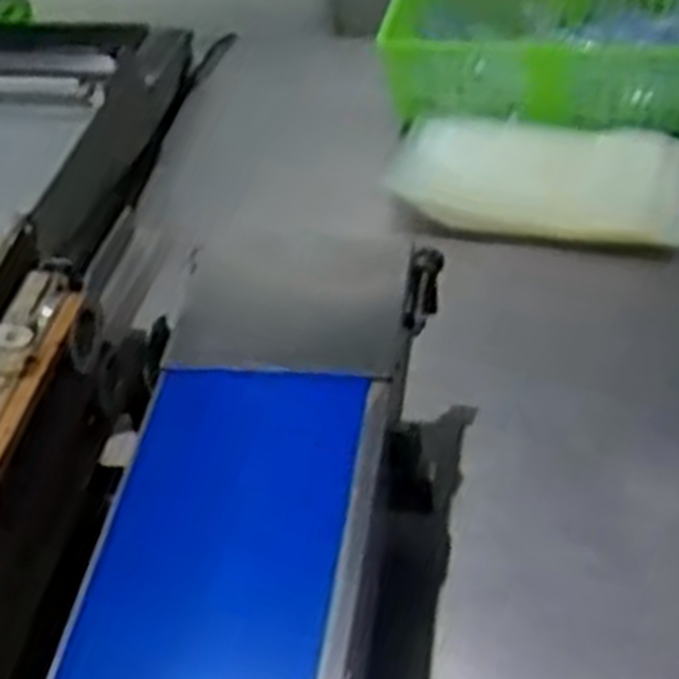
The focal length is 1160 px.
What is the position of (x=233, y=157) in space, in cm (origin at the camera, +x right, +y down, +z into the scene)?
(-11.7, -20.3, 128.8)

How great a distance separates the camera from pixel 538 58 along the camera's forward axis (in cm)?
115.3

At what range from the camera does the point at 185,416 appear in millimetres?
747

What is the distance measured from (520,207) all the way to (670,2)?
14.06 inches

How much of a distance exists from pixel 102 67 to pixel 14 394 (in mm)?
598

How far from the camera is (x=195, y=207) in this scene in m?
1.314

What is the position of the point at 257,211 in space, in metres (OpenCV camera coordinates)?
(-0.092, -0.144, 1.306)

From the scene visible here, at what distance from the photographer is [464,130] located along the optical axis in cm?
118.5

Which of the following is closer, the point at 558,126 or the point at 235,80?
the point at 558,126

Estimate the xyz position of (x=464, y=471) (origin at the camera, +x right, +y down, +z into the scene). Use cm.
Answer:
(9.2, 9.7, 85.7)

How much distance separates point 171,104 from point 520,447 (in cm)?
65.6

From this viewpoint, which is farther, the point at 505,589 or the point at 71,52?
the point at 71,52

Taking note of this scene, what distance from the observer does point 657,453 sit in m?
0.856

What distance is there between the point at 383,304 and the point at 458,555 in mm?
321

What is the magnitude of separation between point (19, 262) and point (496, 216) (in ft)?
1.641

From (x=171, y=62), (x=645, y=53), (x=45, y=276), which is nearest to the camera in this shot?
(x=45, y=276)

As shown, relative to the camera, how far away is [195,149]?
129.4cm

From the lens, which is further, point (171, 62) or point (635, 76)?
point (171, 62)

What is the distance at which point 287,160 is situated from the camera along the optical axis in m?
1.271

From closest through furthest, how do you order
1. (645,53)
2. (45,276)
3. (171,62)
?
(45,276) < (645,53) < (171,62)

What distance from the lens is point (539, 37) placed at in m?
1.252

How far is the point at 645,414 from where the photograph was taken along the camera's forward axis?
91.8 centimetres

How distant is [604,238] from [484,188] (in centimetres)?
12.3
